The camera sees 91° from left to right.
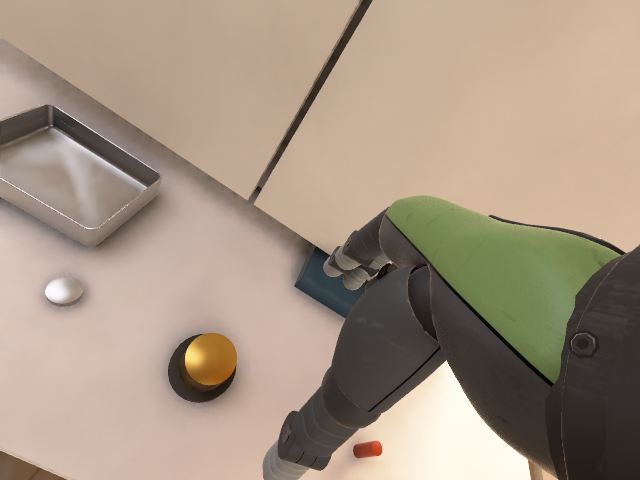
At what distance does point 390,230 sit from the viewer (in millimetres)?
120

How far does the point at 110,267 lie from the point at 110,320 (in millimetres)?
67

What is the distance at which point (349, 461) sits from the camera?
401 millimetres

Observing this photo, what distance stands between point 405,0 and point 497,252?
1.033 feet

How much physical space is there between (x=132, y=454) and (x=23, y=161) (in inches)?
14.58

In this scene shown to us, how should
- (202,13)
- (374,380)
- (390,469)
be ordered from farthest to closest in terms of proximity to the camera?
(390,469), (202,13), (374,380)

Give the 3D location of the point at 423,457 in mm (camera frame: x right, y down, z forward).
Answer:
(150, 315, 458)

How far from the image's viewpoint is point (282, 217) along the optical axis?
19.84 inches

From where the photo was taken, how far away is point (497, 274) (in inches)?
2.55

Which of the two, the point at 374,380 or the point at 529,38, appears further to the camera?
the point at 529,38

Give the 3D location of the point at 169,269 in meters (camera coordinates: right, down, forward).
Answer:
(-0.199, 0.039, 0.418)

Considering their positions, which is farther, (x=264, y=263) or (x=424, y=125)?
(x=264, y=263)

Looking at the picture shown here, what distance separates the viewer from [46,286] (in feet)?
1.113

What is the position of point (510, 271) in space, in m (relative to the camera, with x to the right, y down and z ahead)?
(0.038, 0.006, 0.063)

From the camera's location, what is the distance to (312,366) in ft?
1.467

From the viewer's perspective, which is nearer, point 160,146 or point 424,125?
point 424,125

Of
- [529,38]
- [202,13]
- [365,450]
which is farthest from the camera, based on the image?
[365,450]

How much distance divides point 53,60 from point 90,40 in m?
0.083

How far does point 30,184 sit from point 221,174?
8.91 inches

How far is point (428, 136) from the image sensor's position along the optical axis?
0.361 m

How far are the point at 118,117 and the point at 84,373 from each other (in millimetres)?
397

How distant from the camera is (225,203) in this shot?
1.736ft

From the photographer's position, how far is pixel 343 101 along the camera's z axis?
0.362 meters
